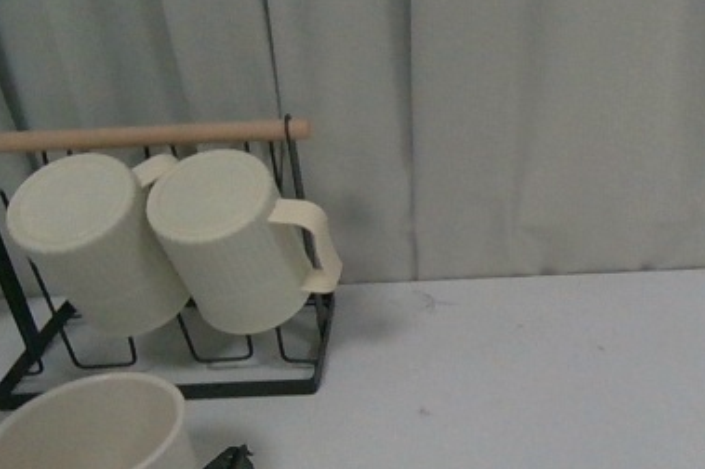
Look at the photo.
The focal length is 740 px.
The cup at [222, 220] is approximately 0.09m in width.
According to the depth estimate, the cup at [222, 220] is 0.43m from the camera.
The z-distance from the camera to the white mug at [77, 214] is 0.43m.
